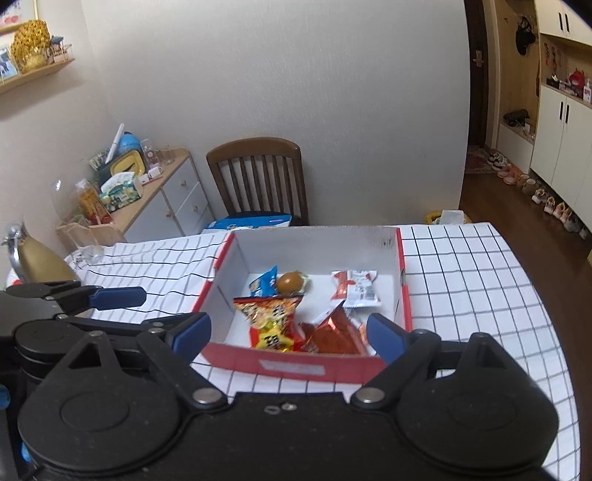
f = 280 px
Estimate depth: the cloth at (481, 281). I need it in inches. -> Looks like 15.8 in.
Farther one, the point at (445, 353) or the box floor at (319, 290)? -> The box floor at (319, 290), it's more distant.
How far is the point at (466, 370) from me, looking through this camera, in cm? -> Maybe 5.9 cm.
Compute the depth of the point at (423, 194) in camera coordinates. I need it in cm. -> That's 118.9 cm.
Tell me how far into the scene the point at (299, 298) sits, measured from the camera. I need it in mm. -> About 393 mm from the camera.
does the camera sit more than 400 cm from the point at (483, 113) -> No.
